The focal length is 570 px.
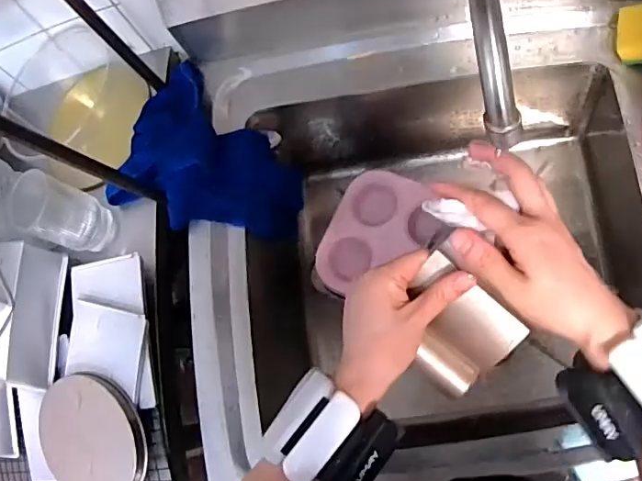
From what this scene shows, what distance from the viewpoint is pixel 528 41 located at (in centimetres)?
61.3

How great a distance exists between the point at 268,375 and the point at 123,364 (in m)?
0.169

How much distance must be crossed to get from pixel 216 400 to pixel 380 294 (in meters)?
0.313

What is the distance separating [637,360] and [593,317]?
4.0 centimetres

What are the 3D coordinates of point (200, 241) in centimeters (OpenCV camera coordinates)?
(-14.3, 0.2, 65.9)

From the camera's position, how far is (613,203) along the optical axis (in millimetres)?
721

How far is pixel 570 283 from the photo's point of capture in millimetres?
326

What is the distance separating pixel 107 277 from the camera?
25.68 inches

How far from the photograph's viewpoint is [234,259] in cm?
64.8

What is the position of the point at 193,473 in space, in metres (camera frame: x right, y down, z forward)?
(-0.181, 0.301, 0.690)

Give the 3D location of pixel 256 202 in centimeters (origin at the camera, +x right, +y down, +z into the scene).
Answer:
(-7.7, -4.4, 66.6)

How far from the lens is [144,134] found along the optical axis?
66.7 cm

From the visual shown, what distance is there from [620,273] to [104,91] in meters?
0.756

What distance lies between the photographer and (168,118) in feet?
2.178

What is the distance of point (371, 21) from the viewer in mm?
689

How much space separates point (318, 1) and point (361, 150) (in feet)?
0.848

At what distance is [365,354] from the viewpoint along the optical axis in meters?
0.377
